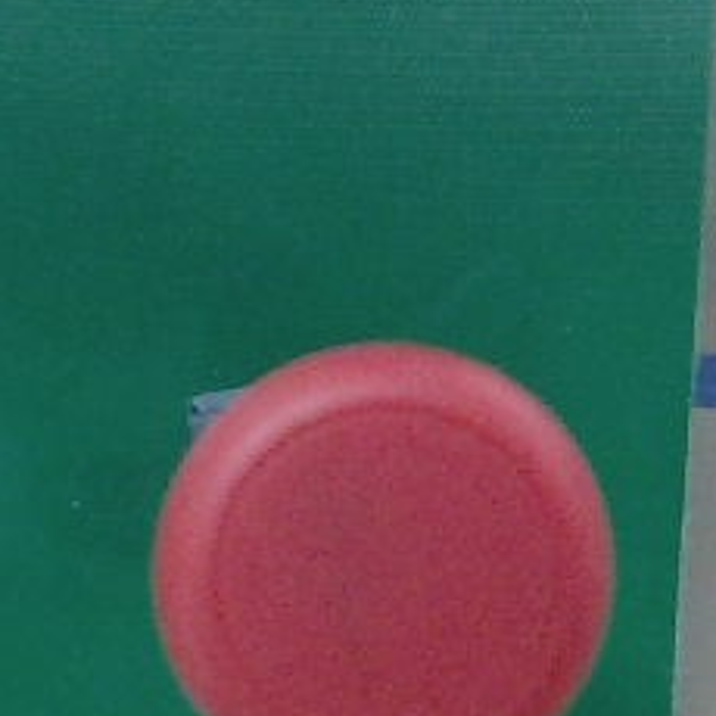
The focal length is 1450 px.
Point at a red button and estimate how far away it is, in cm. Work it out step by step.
Pixel: (381, 574)
Endpoints: (154, 571), (614, 571)
Apparent span = 614 − 154 = 460 px
Real span ≈ 5.1 cm
Distance from the camera = focal length × real span / apparent span = 1450 × 5.1 / 460 = 16.1 cm
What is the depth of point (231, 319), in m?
0.19
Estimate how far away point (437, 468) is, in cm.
14.9
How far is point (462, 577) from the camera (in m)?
0.15
